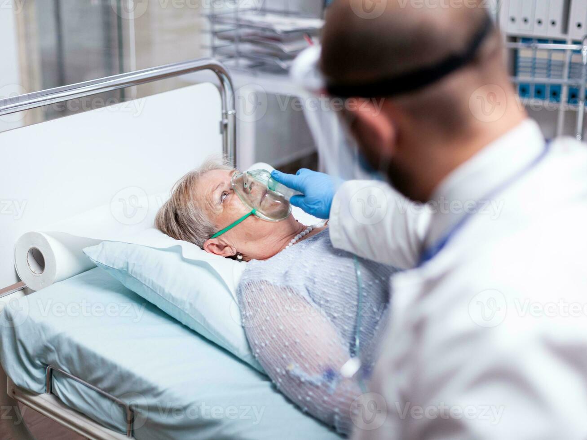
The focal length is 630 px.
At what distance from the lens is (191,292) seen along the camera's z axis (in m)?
1.43

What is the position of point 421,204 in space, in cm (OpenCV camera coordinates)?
(16, -2, 82)

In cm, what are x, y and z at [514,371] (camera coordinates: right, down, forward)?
(23, 16, 66)

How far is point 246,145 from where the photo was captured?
289 cm

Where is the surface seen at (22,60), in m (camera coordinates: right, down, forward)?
(-1.10, -0.65, 2.54)

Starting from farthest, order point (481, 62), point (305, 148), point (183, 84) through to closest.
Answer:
point (305, 148), point (183, 84), point (481, 62)

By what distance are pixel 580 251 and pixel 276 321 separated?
68cm

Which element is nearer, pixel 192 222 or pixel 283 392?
pixel 283 392

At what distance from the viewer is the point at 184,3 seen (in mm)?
3169

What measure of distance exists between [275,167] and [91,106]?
1.40m

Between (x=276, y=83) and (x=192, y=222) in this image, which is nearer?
(x=192, y=222)

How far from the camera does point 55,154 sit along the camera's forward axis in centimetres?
165

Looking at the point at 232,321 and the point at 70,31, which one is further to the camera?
the point at 70,31

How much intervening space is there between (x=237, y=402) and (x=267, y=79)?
1.82m

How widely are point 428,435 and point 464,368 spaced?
0.31 feet

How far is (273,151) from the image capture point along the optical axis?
3867mm

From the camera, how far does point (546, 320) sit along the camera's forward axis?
69cm

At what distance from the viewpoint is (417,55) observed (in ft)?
2.24

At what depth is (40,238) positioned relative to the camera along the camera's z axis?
1.55 metres

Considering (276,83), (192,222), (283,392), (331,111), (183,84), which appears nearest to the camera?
(331,111)

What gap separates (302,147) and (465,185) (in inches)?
139

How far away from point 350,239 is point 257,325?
0.86 feet

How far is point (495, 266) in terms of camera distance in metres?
0.69
